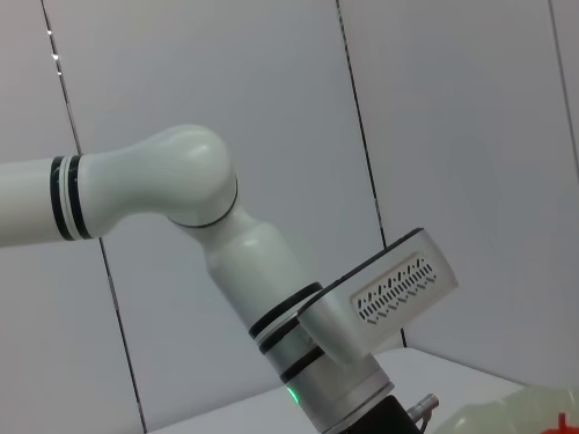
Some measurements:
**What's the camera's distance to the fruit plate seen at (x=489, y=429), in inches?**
25.5

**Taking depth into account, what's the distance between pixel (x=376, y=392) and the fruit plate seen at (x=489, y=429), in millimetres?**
242

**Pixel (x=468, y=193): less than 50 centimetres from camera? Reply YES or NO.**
NO

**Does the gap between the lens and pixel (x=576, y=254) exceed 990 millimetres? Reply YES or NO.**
NO

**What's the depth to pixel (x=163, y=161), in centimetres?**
45.6

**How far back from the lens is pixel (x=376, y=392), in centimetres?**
45.7

